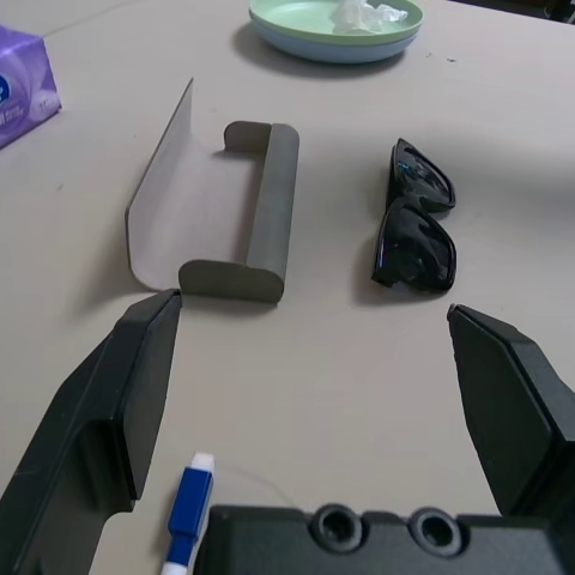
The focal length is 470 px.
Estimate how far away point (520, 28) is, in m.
0.598
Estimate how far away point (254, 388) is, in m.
0.233
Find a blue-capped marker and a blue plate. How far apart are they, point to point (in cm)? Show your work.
Blue-capped marker: at (193, 496), depth ≈ 18.5 cm
Blue plate: at (304, 48), depth ≈ 46.7 cm
Offset across the image ≈ 33.1 cm
Depth offset = 46.7 - 18.5 = 28.2 cm
Straight-line distance = √(offset across the image² + depth offset²) = √(33.1² + 28.2²) = 43.5 cm
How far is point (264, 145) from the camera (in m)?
0.361
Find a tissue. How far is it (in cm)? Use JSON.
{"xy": [361, 20], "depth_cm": 48.2}
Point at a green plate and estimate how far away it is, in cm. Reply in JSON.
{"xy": [300, 18], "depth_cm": 55.5}
